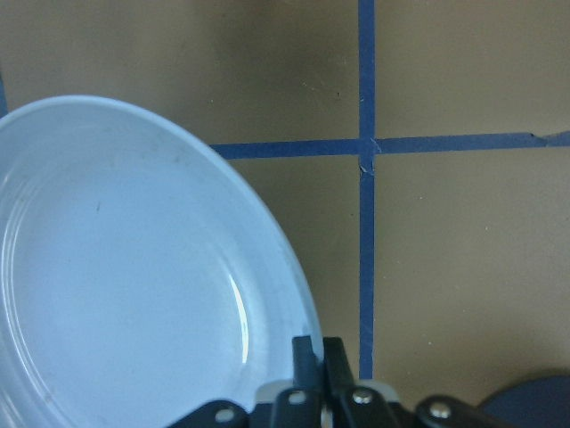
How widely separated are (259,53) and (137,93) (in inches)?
3.23

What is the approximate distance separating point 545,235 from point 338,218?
0.457ft

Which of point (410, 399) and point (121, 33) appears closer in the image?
point (121, 33)

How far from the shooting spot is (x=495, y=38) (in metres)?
0.251

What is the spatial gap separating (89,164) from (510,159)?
246mm

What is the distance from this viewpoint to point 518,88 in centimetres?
25.7

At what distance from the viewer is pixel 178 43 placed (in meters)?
0.256

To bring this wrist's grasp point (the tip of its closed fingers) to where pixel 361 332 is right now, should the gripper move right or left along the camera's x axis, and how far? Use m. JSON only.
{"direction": "right", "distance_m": 0.039}

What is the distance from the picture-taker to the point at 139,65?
0.852 ft

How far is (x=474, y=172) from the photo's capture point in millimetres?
268

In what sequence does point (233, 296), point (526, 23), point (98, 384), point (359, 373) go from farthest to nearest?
point (359, 373)
point (526, 23)
point (98, 384)
point (233, 296)

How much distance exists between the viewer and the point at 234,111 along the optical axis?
0.264 metres

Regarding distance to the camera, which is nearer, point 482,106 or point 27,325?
point 27,325

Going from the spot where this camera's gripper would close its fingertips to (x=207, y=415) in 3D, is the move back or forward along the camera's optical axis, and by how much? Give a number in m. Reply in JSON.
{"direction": "back", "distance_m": 0.055}

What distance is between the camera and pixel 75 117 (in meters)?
0.158

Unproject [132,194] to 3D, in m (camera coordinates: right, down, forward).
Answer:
(-0.068, -0.007, 0.177)

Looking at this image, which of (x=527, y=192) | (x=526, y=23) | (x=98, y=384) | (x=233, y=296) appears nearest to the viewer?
(x=233, y=296)

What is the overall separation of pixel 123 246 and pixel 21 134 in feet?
0.199

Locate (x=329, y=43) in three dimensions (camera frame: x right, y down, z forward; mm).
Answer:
(24, -104, 254)

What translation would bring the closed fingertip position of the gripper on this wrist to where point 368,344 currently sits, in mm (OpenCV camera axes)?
(45, 35, 134)

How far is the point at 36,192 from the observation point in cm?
18.2

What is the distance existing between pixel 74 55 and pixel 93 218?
13.5cm

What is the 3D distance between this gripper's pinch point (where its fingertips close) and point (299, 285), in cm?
3.2

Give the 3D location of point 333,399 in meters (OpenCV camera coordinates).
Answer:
(0.013, 0.057, 0.124)

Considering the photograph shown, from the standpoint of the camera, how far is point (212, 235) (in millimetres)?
177

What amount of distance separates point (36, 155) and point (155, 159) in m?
0.051

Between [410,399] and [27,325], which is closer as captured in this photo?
[27,325]
